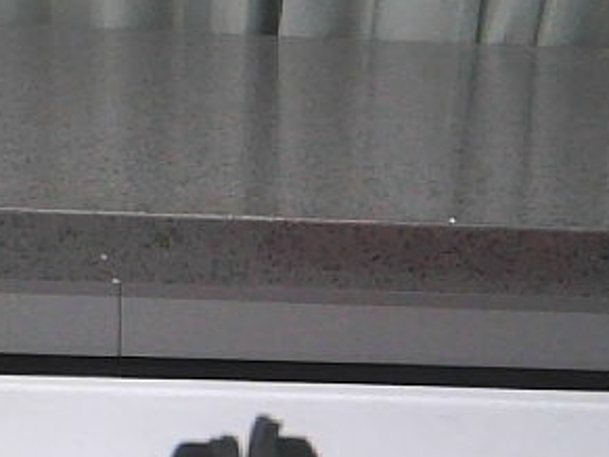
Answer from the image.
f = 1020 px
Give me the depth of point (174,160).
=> 25.0 inches.
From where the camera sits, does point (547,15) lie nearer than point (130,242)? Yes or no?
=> No.
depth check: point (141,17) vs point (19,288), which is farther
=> Point (141,17).
